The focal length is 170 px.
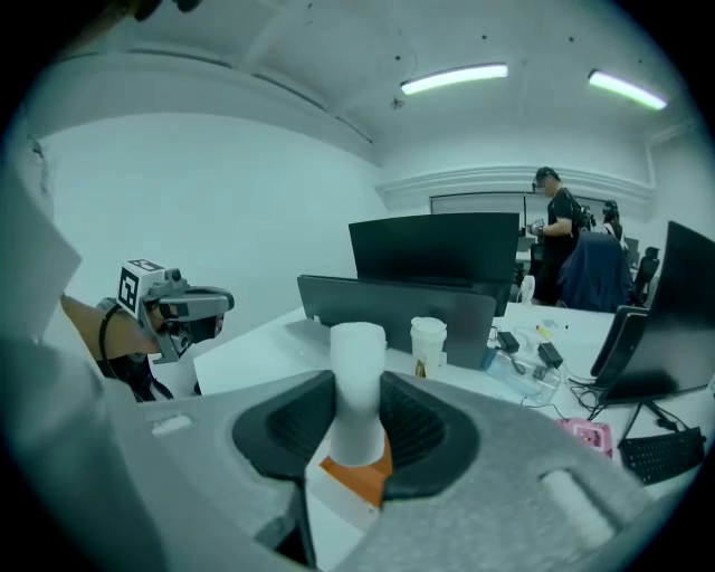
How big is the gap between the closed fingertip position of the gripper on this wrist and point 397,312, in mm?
461

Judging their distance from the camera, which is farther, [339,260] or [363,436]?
[339,260]

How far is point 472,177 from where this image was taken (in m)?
2.393

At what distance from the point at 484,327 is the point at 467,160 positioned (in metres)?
3.410

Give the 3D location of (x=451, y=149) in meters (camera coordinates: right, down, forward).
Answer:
(1.675, -2.499, 2.367)

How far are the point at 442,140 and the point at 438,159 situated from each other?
1.298 feet

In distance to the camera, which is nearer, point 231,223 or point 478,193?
point 231,223

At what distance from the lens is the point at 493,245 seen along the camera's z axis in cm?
45.4

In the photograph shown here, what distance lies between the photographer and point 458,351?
455 mm

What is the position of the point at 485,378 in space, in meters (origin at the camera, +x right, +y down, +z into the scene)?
(0.382, 0.286, 0.406)

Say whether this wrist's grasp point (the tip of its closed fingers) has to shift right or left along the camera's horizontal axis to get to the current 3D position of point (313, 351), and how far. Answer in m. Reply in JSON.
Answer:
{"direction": "left", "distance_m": 0.173}

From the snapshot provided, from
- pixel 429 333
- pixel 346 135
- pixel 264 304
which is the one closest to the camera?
pixel 429 333

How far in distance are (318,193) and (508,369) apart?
2.409 metres

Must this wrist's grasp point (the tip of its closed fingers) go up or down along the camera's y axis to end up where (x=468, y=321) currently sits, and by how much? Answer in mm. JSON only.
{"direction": "down", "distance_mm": 47}

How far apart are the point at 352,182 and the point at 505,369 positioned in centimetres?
295.8

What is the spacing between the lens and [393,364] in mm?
541

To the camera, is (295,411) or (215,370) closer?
(295,411)

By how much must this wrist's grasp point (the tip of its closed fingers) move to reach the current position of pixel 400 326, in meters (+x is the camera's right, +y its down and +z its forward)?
(0.144, 0.091, 0.454)

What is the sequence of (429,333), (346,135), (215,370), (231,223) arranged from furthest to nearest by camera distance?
1. (346,135)
2. (231,223)
3. (215,370)
4. (429,333)

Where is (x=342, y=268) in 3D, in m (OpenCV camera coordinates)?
(-0.276, -0.244, 2.503)

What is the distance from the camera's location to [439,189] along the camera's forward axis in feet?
9.636

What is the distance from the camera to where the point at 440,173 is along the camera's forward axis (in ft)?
7.750

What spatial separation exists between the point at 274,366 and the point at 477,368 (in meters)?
0.712

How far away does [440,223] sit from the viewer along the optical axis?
51.6 cm

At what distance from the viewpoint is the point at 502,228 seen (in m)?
0.419

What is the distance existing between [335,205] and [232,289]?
173.2 cm

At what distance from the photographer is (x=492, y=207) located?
8.534 ft
